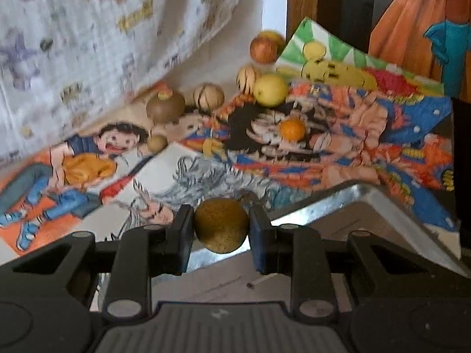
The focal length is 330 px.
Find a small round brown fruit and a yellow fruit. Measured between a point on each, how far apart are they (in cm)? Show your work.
Small round brown fruit: pixel (220, 224), depth ≈ 13.8 cm
Yellow fruit: pixel (270, 89), depth ≈ 53.1 cm
Offset across the image ≈ 13.8 cm
Depth offset = 53.1 - 13.8 = 39.3 cm
Straight-line distance = √(offset across the image² + depth offset²) = √(13.8² + 39.3²) = 41.7 cm
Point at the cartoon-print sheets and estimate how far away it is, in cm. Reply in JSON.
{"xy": [351, 146], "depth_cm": 44.4}
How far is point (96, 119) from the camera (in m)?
0.461
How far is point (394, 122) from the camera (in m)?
0.466
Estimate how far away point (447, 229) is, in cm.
29.4
